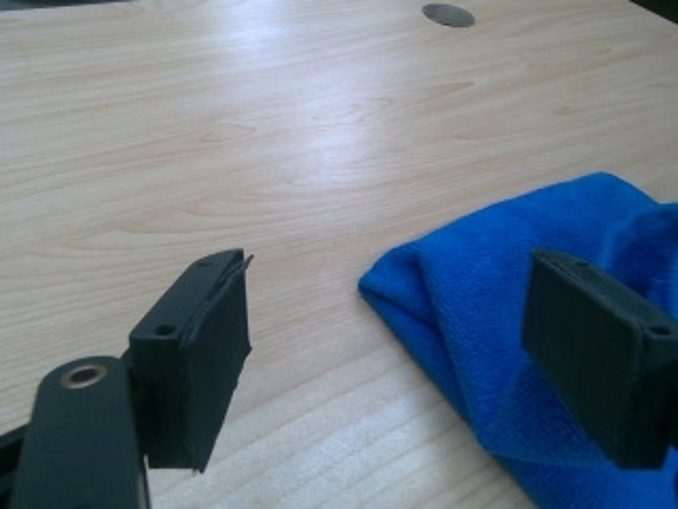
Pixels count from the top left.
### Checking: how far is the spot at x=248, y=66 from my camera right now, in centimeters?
about 31cm

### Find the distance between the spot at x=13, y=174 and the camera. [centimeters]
about 22cm

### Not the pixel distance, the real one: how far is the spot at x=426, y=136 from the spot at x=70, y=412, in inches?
about 10in

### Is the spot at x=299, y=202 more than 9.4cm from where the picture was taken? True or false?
true

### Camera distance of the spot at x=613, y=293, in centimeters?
about 8cm

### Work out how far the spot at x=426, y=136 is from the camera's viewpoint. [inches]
about 11in

